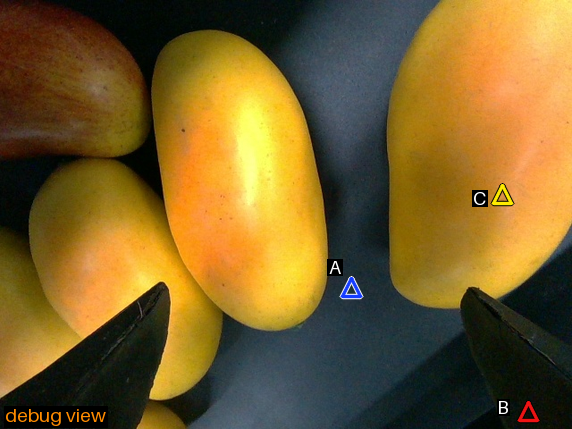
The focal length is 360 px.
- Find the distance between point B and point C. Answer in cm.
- About 6.0cm apart.
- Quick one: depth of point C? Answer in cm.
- Point C sits about 10.7cm away.
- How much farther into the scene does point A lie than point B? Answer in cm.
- Around 10.9cm deeper.
